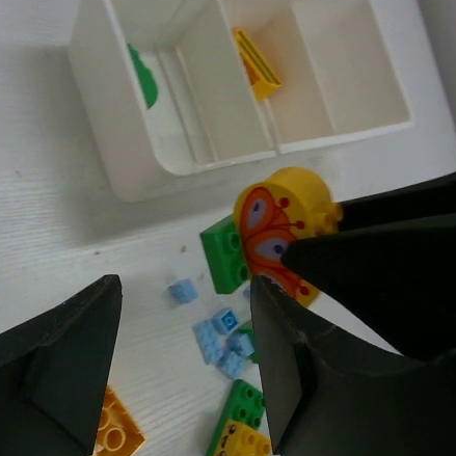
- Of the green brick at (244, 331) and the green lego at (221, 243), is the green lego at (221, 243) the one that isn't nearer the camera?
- No.
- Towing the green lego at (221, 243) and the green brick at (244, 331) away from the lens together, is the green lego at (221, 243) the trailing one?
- Yes.
